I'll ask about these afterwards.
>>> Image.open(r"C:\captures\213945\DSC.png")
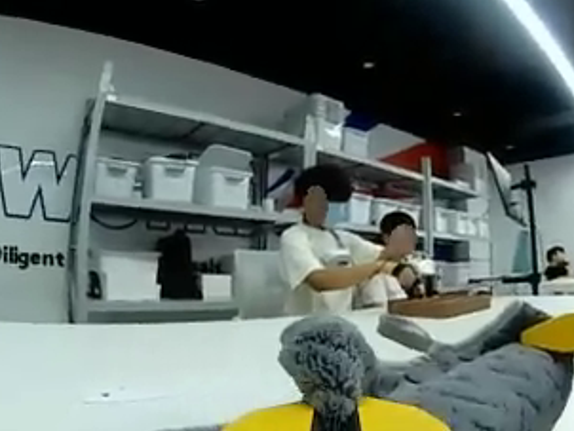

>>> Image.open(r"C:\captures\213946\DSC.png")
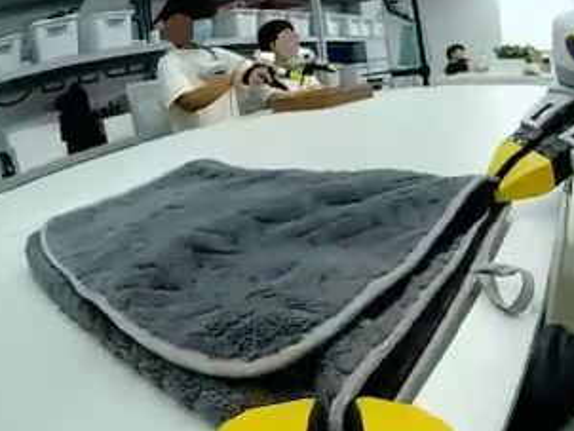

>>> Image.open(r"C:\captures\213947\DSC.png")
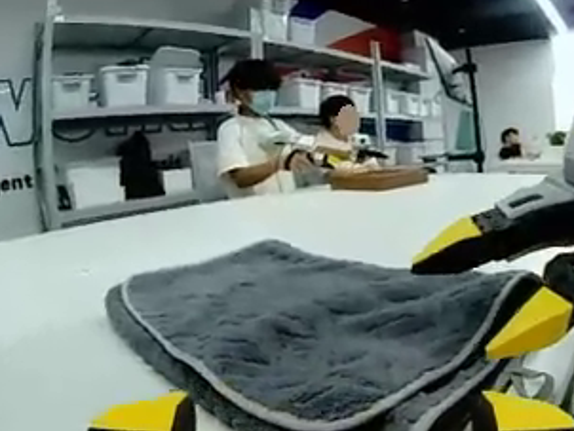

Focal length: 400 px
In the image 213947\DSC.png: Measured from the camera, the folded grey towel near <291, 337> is 0.26 metres away.
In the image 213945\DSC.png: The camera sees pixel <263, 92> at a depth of 3.44 metres.
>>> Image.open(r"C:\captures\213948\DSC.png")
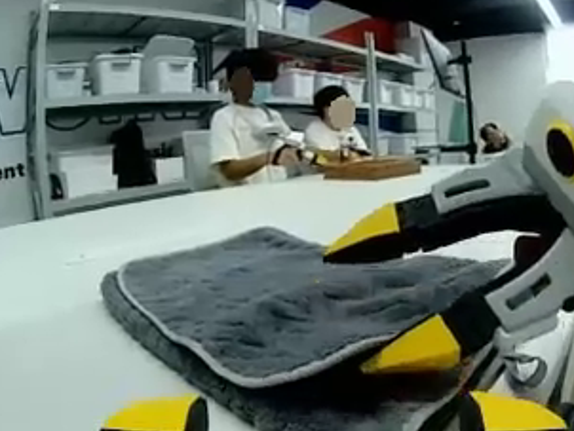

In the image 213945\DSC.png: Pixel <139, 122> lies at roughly 2.38 metres from the camera.
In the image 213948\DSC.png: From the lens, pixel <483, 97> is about 5.05 metres away.
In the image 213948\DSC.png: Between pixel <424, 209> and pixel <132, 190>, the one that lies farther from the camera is pixel <132, 190>.
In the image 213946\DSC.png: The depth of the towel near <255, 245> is 0.23 metres.
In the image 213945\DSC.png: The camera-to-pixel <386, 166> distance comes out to 3.44 metres.
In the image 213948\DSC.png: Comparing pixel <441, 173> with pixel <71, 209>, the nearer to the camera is pixel <441, 173>.
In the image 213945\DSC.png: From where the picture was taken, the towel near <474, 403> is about 0.15 metres away.
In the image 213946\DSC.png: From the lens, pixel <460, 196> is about 0.23 metres away.
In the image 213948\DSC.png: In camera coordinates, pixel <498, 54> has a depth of 4.86 metres.
